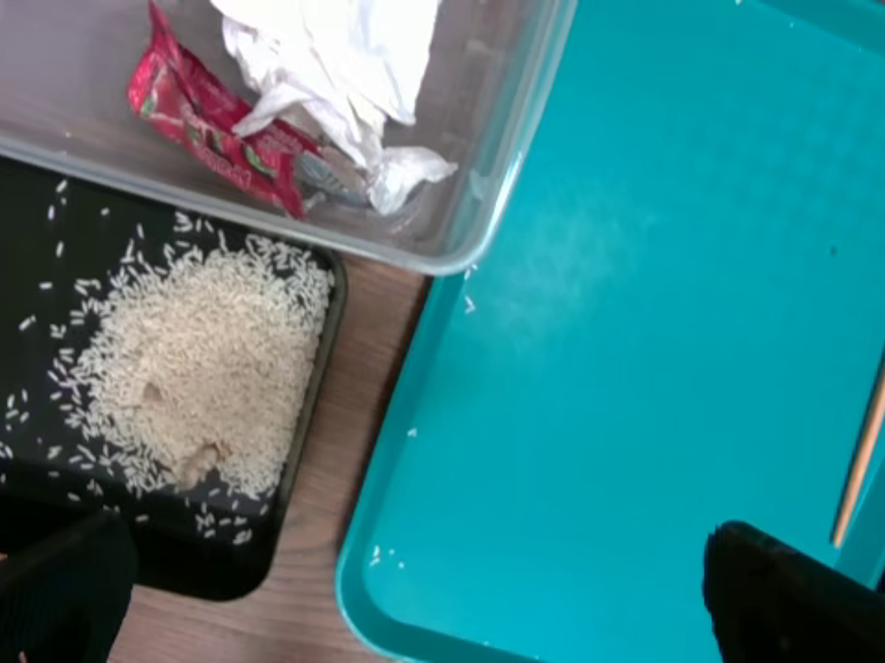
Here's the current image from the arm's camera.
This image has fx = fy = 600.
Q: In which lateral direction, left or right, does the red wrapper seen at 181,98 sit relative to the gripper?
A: For the red wrapper seen at 181,98, it's left.
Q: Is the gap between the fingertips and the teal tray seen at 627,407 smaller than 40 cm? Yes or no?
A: yes
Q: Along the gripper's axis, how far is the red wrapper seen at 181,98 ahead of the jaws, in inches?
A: Approx. 7.8 in.
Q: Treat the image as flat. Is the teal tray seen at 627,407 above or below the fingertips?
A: The teal tray seen at 627,407 appears above the fingertips in the image.
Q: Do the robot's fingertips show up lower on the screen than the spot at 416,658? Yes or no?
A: No.
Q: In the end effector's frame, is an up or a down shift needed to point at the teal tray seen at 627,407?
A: It's down.
